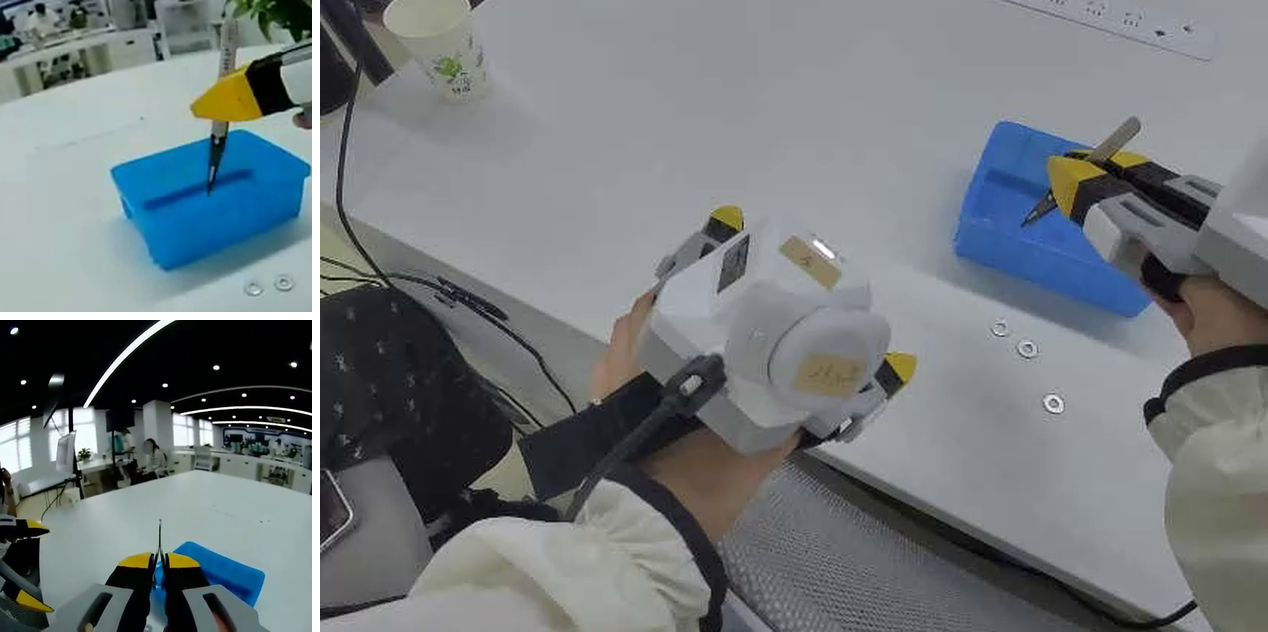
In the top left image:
What's the as-the-crow-flies distance from the washers @ (282,284) to the tweezers @ (218,149), in meters? Just the number.

0.120

Distance between the container @ (212,207) and the point at (254,126) please
Measure in meters. Just the number.

0.299

I'm checking: the tweezers @ (218,149) further than 0.1 m from the camera? Return a boolean.

true

Say whether the container @ (212,207) sits closer to the lens than the point at (36,180) does. Return a boolean.

true

The point at (145,76) is how far from the point at (285,84), in meters? Just the number.

0.826

I want the one farther from the camera, the washers @ (282,284) or the point at (145,76).

point at (145,76)

What's the depth of the point at (172,122) in this frame, in meters? Just the number.

0.579

Estimate the true distance between the point at (36,180) and the point at (172,122). Measure in meters. Just the number.

0.252

